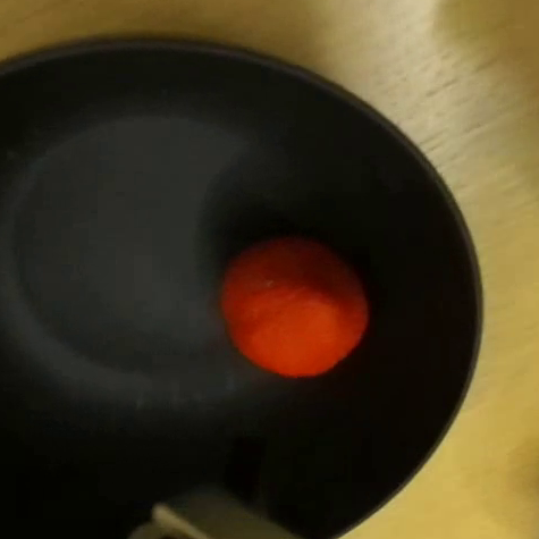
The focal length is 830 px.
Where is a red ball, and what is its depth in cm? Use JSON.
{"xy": [294, 309], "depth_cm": 23.9}
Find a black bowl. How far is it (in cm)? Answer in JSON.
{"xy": [106, 267], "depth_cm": 26.3}
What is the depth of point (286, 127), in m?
0.24
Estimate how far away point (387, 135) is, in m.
0.20
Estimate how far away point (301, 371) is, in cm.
25.4
